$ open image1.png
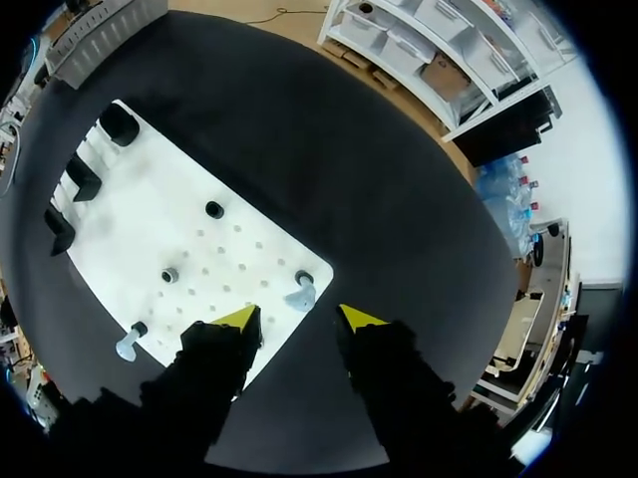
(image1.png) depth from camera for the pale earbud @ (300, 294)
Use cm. 12.5 centimeters
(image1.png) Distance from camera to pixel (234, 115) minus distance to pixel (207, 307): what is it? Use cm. 2.2 centimeters
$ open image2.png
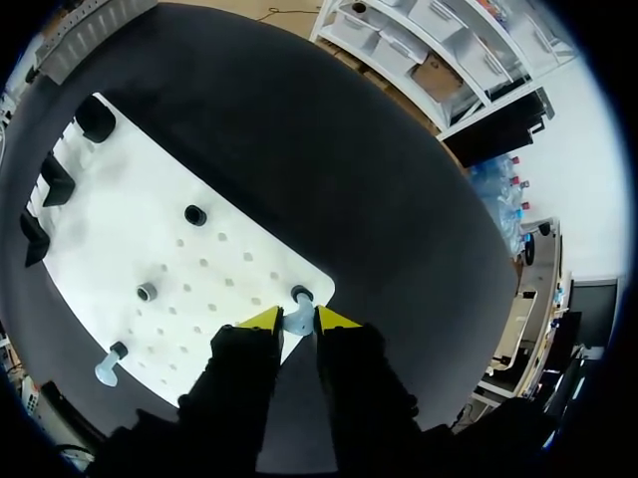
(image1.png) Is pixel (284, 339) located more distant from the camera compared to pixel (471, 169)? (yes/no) no
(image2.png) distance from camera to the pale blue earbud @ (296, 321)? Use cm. 9.8 centimeters
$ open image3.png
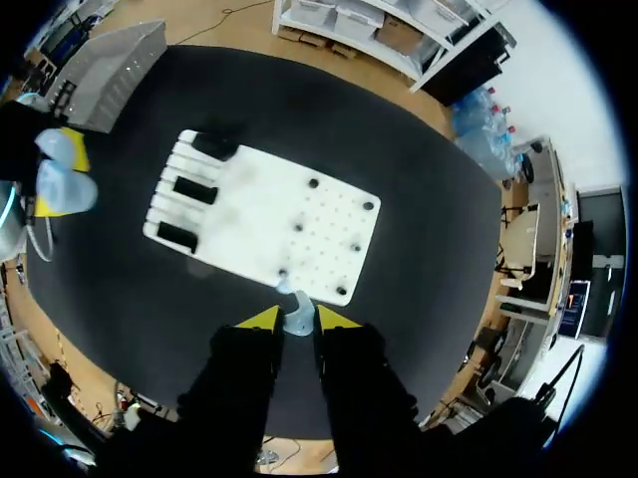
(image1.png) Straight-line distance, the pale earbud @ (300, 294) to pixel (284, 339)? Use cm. 5.3 centimeters
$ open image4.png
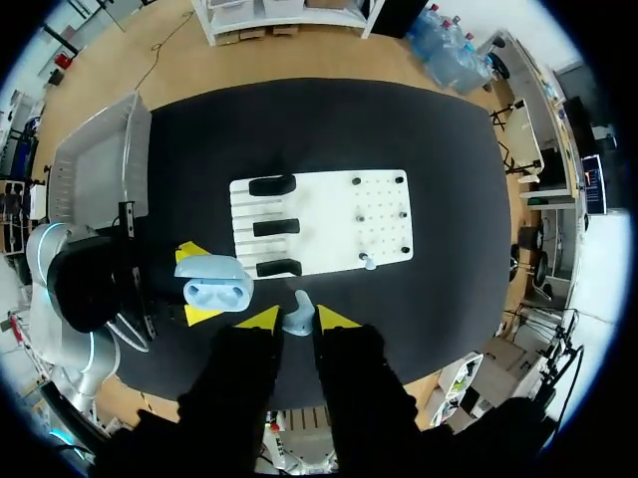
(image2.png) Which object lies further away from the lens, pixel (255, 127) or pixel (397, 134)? pixel (397, 134)
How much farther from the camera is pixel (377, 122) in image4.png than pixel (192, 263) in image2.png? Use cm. 21.4 centimeters
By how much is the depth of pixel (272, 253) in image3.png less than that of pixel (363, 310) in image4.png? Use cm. 8.8 centimeters
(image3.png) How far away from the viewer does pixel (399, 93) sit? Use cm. 116.9 centimeters
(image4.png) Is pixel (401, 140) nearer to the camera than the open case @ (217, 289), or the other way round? the open case @ (217, 289)
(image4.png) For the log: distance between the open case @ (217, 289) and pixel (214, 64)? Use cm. 153.7 centimeters
